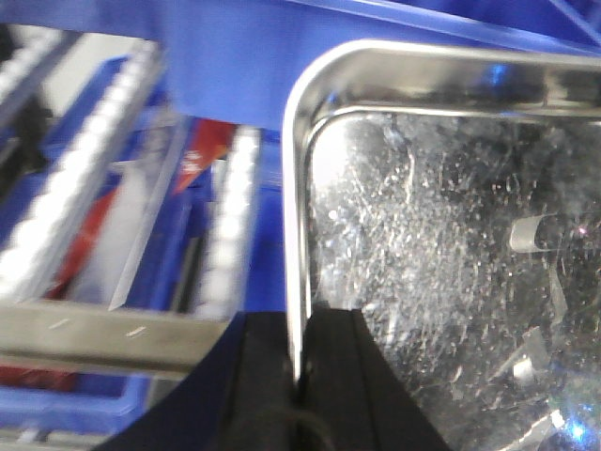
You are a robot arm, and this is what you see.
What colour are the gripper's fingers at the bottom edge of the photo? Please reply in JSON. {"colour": "black"}
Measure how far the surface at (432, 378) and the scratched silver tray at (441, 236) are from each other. 5.2cm.
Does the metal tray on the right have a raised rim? Yes, it does.
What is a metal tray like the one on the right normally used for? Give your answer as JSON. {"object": "metal tray", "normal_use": "holding or carrying items"}
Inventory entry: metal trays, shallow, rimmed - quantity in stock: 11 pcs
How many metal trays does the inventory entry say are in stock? The inventory entry lists 11 pcs in stock.
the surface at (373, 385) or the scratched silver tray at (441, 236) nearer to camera The surface at (373, 385).
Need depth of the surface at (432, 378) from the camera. 16.4cm.
